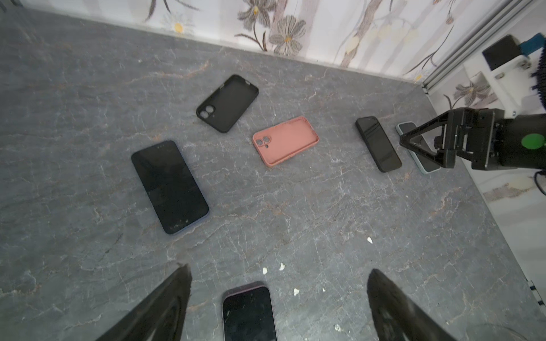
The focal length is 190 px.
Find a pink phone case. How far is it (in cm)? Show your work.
Position in the image: (289, 137)
Opposite edges: (277, 124), (293, 155)
Size in pixels = √((293 - 277)² + (155 - 124)²) = 35 px
Physical size ≈ 7.8 cm
Distance = focal length · physical size / size in pixels = 190 · 7.8 / 35 = 42.3 cm
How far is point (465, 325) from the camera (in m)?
0.367
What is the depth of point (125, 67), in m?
0.386
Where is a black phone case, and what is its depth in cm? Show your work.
Position in the image: (232, 98)
Opposite edges: (214, 91), (242, 114)
Size in pixels = √((242 - 214)² + (114 - 91)²) = 36 px
Physical size ≈ 7.8 cm
Distance = focal length · physical size / size in pixels = 190 · 7.8 / 36 = 41.2 cm
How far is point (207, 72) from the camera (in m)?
0.442
